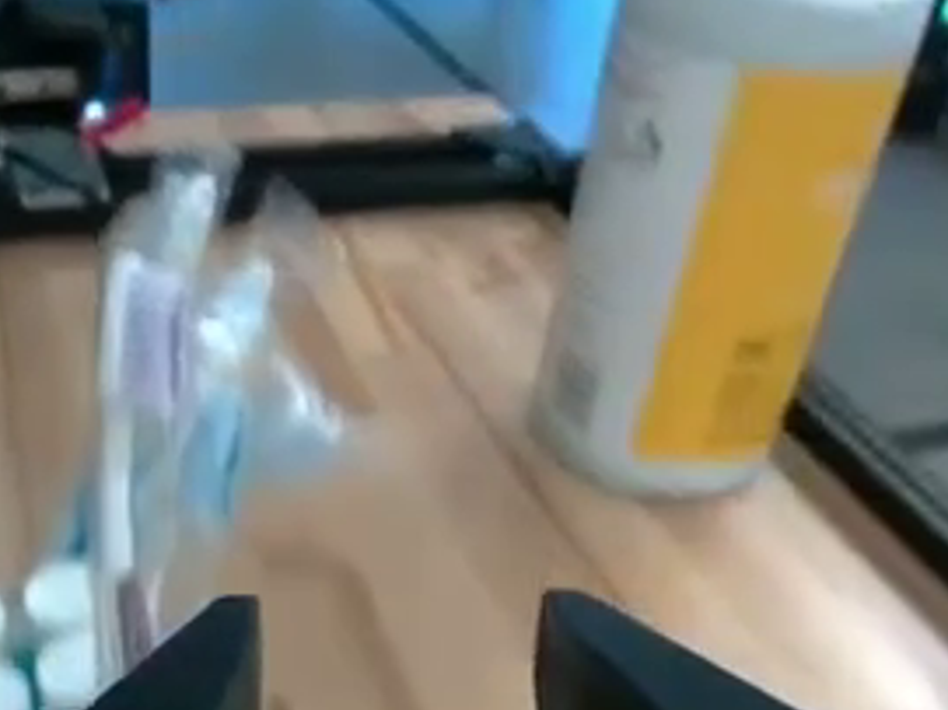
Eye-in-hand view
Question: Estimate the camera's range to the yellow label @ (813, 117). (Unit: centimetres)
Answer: 39.0 cm

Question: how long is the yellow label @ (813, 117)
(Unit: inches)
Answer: 6.2 in

